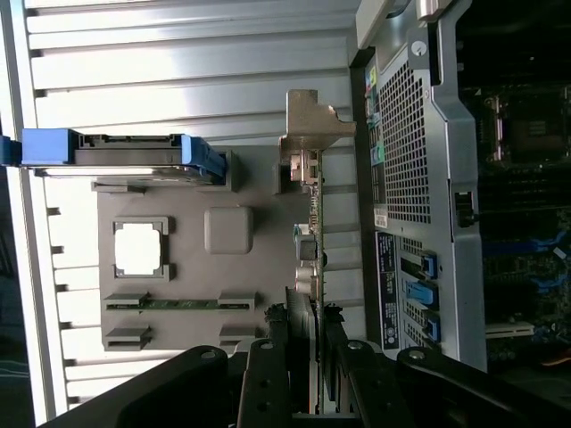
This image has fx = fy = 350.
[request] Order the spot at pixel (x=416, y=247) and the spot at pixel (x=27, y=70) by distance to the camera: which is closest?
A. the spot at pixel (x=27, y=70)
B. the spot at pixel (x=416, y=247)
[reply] B
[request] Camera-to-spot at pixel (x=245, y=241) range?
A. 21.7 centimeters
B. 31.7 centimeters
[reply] A
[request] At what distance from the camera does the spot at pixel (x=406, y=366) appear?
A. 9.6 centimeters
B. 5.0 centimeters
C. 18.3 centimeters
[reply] A
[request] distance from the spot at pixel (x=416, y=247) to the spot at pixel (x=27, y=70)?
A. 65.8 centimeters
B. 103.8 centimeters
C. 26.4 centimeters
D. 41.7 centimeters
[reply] D
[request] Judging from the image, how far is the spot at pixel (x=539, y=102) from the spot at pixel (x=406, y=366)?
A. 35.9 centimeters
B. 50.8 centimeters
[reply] A
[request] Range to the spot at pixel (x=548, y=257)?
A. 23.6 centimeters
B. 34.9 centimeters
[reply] B
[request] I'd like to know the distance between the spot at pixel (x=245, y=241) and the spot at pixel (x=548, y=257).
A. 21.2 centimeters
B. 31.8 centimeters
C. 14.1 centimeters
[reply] B
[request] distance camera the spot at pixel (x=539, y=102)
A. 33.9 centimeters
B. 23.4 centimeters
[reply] A
